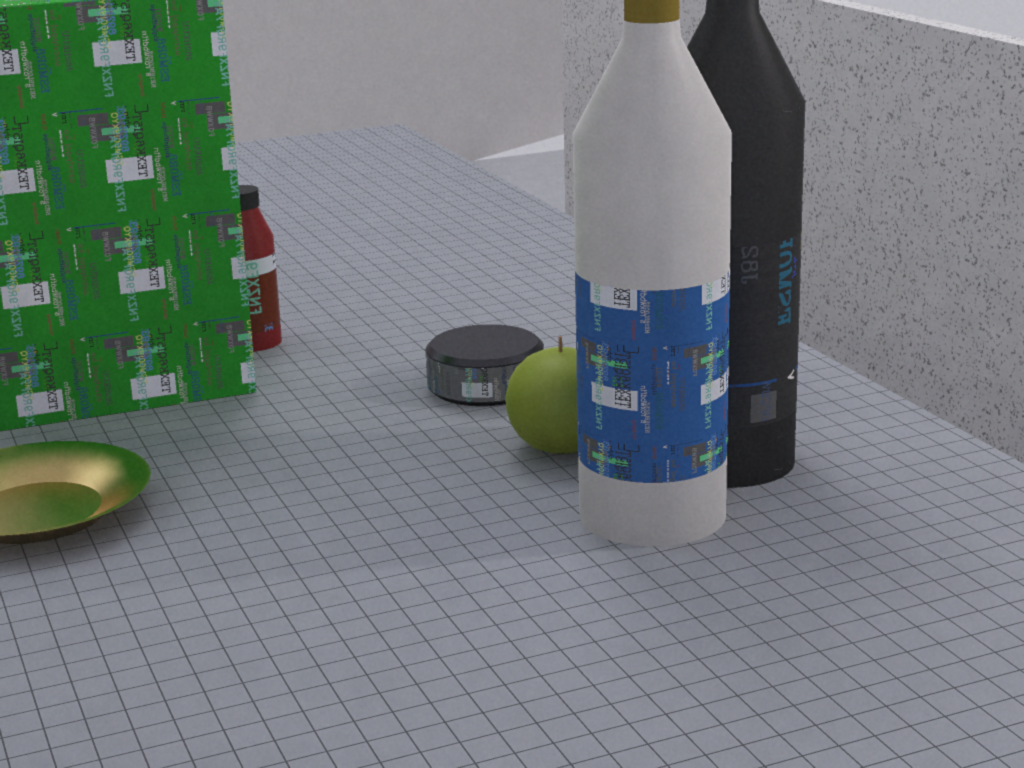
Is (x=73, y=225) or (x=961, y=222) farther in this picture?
(x=961, y=222)

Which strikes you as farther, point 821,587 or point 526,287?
point 526,287

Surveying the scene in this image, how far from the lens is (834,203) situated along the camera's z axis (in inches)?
65.46

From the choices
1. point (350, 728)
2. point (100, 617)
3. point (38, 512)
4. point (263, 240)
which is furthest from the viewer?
point (263, 240)

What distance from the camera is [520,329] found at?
1265 mm

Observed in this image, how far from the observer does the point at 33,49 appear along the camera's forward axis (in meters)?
1.127

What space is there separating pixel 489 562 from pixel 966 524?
0.924ft

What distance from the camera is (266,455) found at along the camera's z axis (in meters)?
1.147

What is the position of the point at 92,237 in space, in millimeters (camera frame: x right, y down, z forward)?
(-286, -100, 1180)

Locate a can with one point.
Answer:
(477, 362)

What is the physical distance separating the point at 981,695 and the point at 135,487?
517 millimetres

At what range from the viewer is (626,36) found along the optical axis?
3.070 ft

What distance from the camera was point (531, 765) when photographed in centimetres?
79.3

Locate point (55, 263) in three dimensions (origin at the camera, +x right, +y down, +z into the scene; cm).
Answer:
(-31.0, -8.2, 117.7)

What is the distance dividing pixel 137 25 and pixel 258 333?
28.2cm

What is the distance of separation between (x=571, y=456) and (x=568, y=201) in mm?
1153

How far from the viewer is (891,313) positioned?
5.262ft

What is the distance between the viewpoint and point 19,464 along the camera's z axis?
43.83 inches
